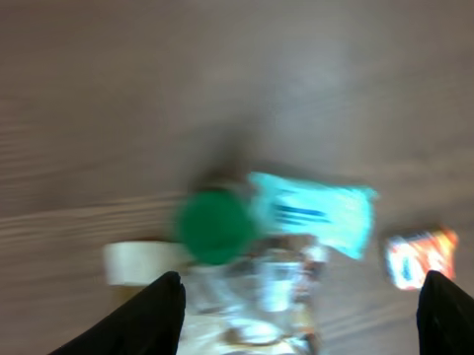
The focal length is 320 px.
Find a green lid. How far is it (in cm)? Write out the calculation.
Pixel: (215, 231)
Endpoints: (189, 197), (239, 254)
Size in the image = √((239 − 189)² + (254 − 197)²) = 76 px
Actual size ≈ 6.1 cm
Depth = focal length × actual size ÷ size in the image = 320 × 6.1 ÷ 76 = 25.7 cm
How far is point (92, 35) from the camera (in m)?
0.31
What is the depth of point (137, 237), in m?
0.34
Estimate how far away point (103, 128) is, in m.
0.32
